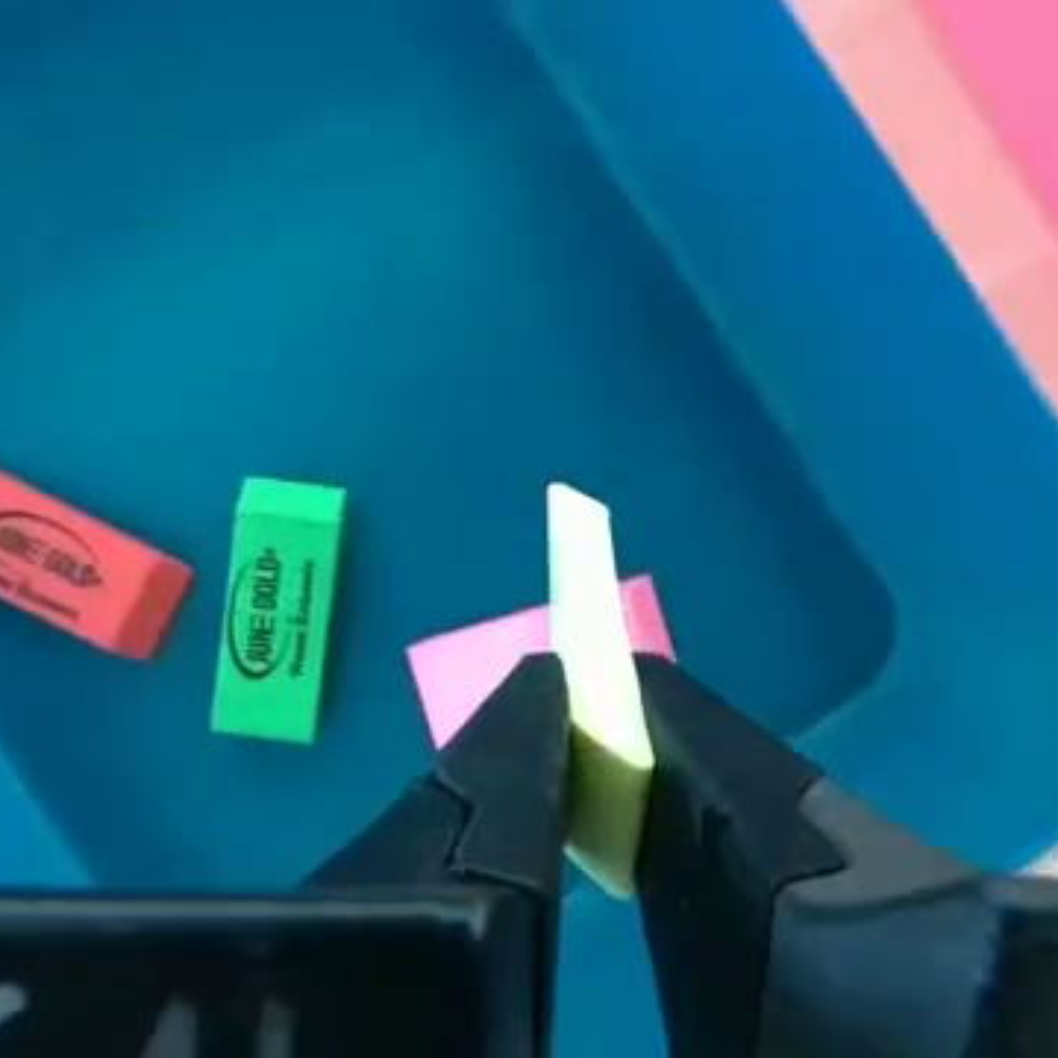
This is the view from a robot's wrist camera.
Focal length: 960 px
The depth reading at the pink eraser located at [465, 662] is 184 mm.
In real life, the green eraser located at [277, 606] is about 49 mm long.
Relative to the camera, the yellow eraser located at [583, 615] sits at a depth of 107 mm.
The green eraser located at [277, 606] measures 20 mm across.
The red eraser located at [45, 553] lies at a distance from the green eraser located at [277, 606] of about 45 mm.
